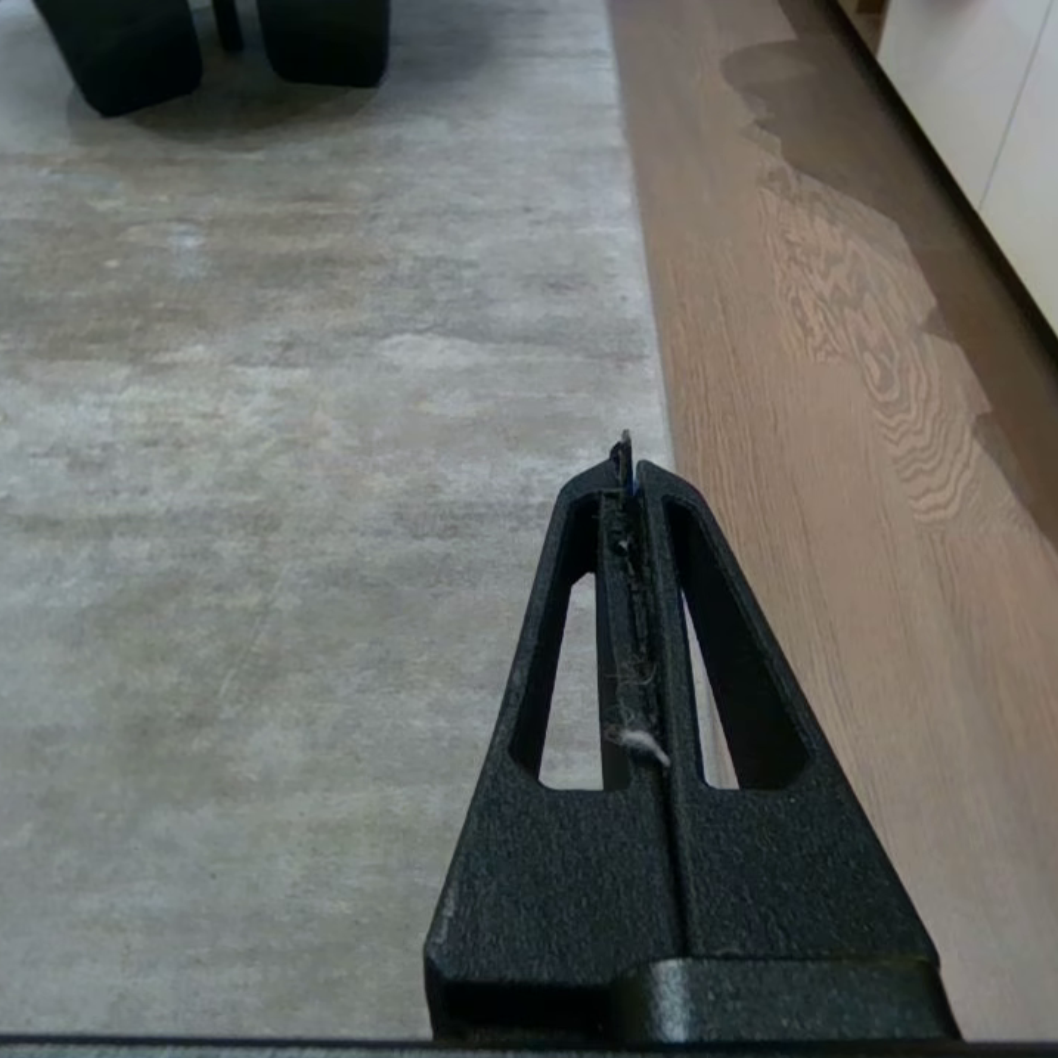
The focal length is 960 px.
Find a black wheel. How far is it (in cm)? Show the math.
Location: (344, 46)
Edge pixels: (264, 43), (387, 43)
Size in pixels = 387 - 264 = 123 px
Physical size ≈ 24.1 cm
Distance from the camera = focal length * physical size / size in pixels = 960 * 24.1 / 123 = 188.1 cm
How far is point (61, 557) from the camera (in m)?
1.035
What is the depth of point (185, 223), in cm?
151.0
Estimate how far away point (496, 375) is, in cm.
125.6
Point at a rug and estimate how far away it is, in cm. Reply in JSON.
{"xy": [108, 415], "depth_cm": 119.4}
